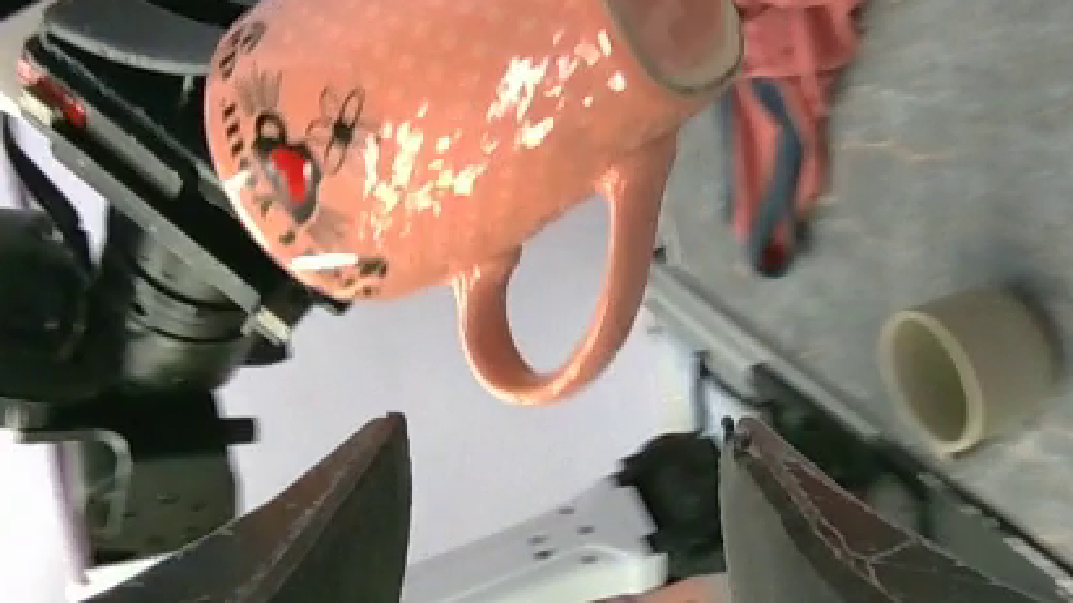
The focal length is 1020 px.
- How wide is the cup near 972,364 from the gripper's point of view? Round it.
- 8 cm
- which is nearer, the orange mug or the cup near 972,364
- The orange mug
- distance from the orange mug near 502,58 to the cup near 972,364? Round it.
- 32 cm
